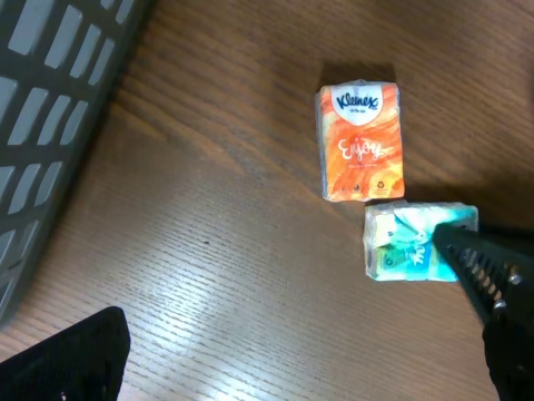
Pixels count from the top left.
For my lab report, what is the width of the orange Kleenex pack, in cm? Use a full sentence.
A gripper closing on the orange Kleenex pack needs an opening of about 5.4 cm.

What's the span of the orange Kleenex pack along its longest direction, in cm? Use a full sentence.
At full length, the orange Kleenex pack measures close to 7.6 cm.

